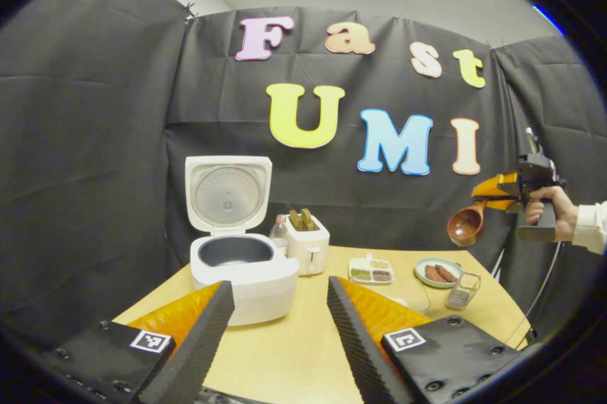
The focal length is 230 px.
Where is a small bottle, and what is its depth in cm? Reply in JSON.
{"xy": [280, 231], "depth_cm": 72.4}
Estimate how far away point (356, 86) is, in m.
0.928
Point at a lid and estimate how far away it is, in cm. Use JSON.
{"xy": [229, 180], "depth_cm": 65.2}
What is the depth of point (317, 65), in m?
0.952
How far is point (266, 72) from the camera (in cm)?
99.6
